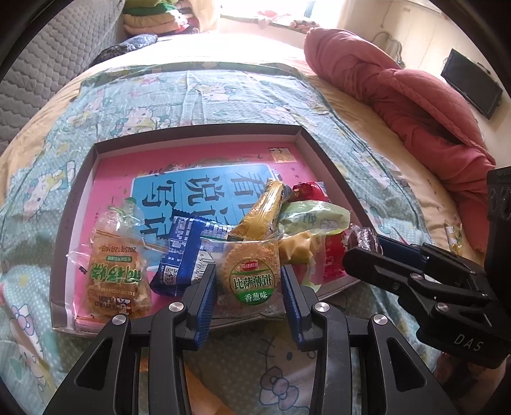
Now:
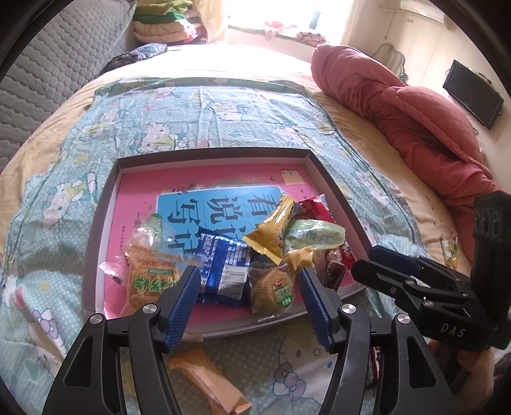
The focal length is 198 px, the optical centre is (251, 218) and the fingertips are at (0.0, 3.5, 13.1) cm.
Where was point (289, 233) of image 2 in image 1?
[283, 216]
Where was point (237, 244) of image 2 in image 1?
[215, 226]
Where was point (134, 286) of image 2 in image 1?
[91, 276]
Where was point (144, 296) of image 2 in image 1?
[100, 287]
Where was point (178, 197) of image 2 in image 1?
[154, 179]
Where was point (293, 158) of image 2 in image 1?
[283, 135]
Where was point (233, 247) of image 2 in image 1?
[209, 230]
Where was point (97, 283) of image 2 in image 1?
[68, 275]
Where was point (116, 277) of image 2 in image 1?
[82, 267]
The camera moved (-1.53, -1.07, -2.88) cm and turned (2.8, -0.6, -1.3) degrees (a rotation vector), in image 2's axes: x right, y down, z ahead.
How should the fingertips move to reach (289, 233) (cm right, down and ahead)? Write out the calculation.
In image 1: (283, 216)
Lens distortion: small
With the camera's turn undone = (283, 216) rotated by (-2.8, 0.6, 1.3) degrees = (285, 226)
Shift in y = 226 - 233 = -7 px, too small to triangulate
Estimated depth ~ 20.8 cm
Right of the camera = (x - centre x) * depth / focal length = (289 - 251) * 20.8 / 198 = 4.0 cm
Down from the camera = (y - centre y) * depth / focal length = (233 - 218) * 20.8 / 198 = 1.6 cm
From the fingertips = (right, down, depth) - fingertips = (4.0, 1.6, 20.8) - (0.0, 3.5, 13.1) = (4.0, -1.9, 7.7) cm
If I closed now, would that point be between the fingertips? no
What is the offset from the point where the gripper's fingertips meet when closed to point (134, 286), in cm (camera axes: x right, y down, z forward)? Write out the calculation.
In image 1: (91, 276)
Lens distortion: too large to triangulate
Estimated depth ~ 11.5 cm
Right of the camera ~ -8.2 cm
Down from the camera ~ 4.8 cm
From the fingertips = (right, down, depth) - fingertips = (-8.2, 4.8, 11.5) - (0.0, 3.5, 13.1) = (-8.2, 1.3, -1.6) cm
If I closed now, would that point be between the fingertips? no
